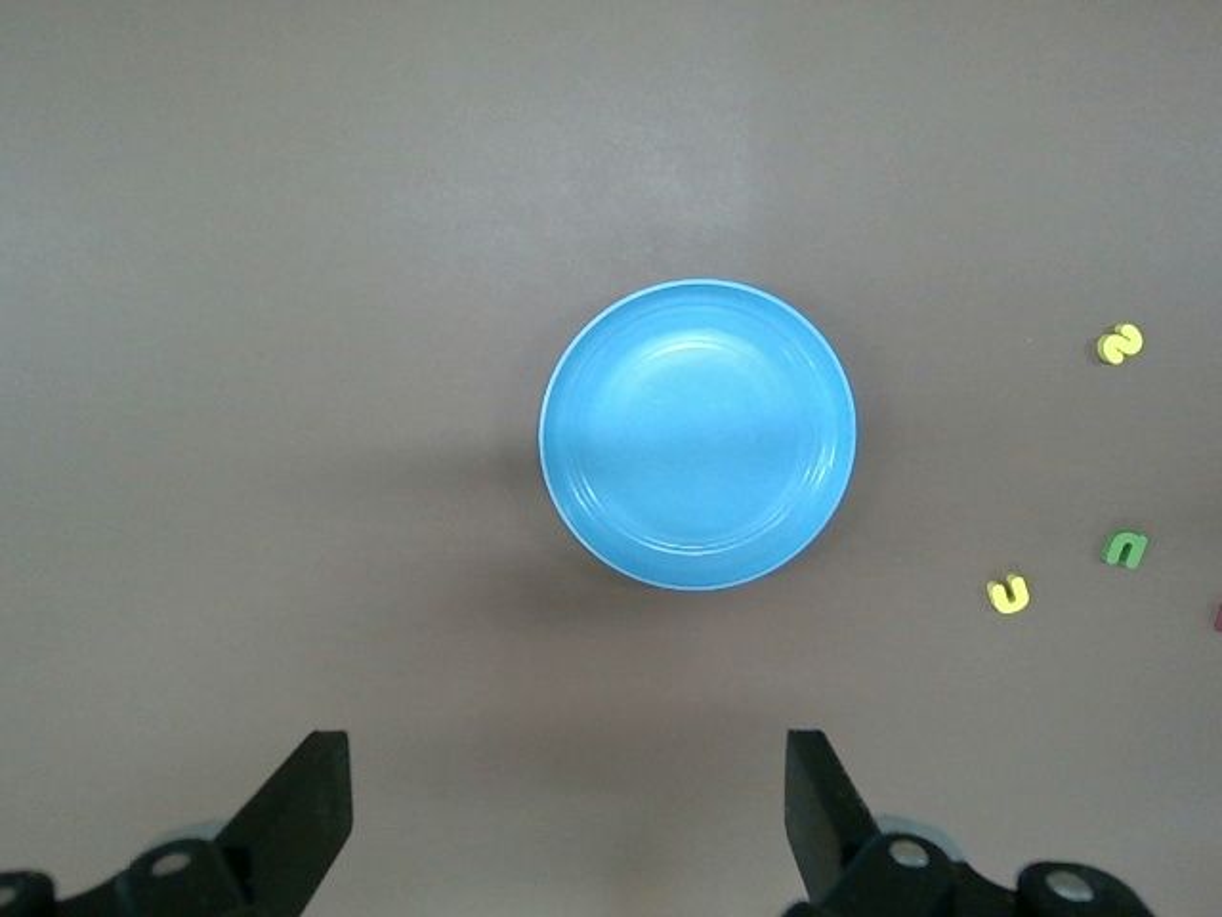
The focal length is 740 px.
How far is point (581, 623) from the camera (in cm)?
50.8
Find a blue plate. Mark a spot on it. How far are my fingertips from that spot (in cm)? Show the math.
Where the fingertips would meet: at (570, 746), depth ≈ 16.4 cm
Blue plate: at (697, 425), depth ≈ 47.7 cm
Ahead = object depth − fingertip depth = 47.7 − 16.4 = 31.3 cm
Right of the fingertips ≈ 6.2 cm
Down from the fingertips ≈ -8.9 cm
Total distance = √(ahead² + right² + down²) = √(31.3² + 6.2² + (-8.9)²) = 33.1 cm
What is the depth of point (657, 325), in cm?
46.2
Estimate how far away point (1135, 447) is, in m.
0.488
